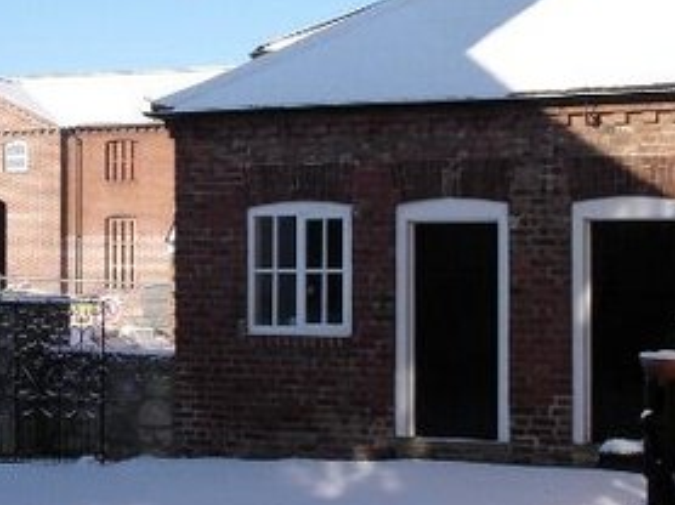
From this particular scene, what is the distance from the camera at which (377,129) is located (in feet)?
48.2

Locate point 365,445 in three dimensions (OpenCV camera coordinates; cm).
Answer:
(26, 184, 1474)

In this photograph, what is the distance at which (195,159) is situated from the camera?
605 inches

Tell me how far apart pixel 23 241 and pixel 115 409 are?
3438 centimetres

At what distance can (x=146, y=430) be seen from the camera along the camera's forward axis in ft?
51.3

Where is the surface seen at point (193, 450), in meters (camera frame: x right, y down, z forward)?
(-1.45, 1.98, 15.39)

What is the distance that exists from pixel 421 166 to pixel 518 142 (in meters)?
0.95

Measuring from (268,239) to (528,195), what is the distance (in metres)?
2.66

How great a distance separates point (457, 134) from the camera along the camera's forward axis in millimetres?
14396

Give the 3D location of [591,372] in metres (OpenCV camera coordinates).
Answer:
(2.28, 1.08, 14.05)

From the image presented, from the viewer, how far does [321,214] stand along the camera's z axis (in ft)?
48.9

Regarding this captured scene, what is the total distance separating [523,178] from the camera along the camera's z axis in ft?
46.6

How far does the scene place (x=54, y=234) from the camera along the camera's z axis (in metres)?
48.6

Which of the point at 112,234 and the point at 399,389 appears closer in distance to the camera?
the point at 399,389

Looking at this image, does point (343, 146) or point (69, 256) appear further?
point (69, 256)

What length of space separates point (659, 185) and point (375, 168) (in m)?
2.66

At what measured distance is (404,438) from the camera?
14625 millimetres

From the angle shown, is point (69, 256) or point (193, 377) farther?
point (69, 256)

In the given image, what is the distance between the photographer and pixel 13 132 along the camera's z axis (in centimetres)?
4910

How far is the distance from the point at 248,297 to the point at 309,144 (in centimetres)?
163

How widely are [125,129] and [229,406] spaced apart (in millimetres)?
33861
